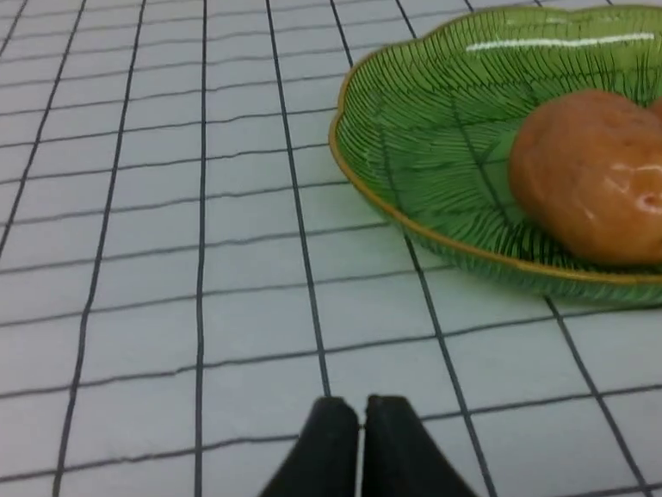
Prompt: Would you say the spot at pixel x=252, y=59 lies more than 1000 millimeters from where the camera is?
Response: No

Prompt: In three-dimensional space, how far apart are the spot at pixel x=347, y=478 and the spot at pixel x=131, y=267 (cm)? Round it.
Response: Around 27 centimeters

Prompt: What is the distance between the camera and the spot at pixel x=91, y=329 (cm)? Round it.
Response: Around 32 centimeters

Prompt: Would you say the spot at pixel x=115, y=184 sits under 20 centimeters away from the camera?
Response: No

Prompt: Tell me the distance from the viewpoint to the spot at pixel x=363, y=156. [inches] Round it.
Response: Around 15 inches

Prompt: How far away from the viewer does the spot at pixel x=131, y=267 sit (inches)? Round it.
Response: Around 14 inches

